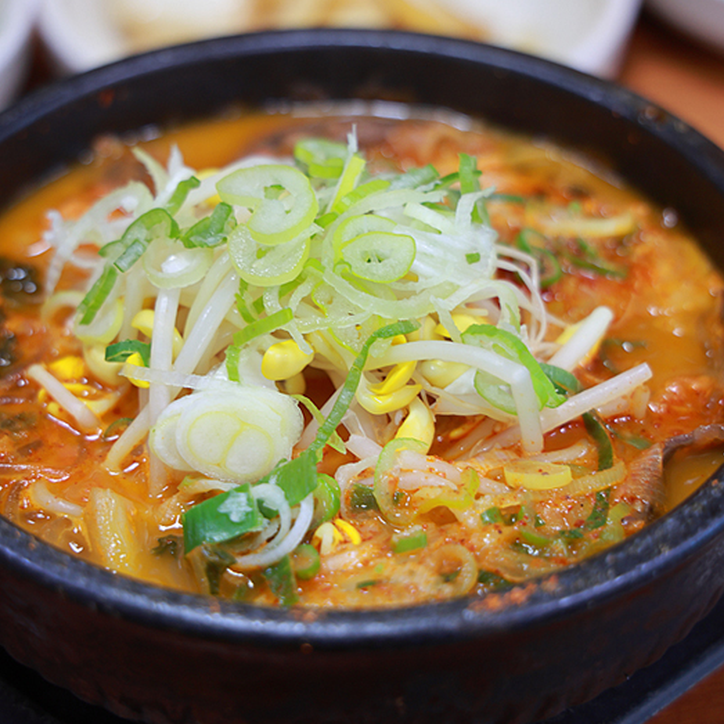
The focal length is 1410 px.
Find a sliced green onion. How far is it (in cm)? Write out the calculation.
Pixel: (247, 505)
Endpoints: (183, 539), (320, 461)
Apparent size = sqrt((320 - 183)**2 + (539 - 461)**2) = 158 px
Actual size ~ 2.9 cm
Distance = focal length * actual size / apparent size = 1410 * 2.9 / 158 = 25.9 cm
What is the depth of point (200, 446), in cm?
27.1
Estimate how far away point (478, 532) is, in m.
0.267
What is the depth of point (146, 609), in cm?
23.2
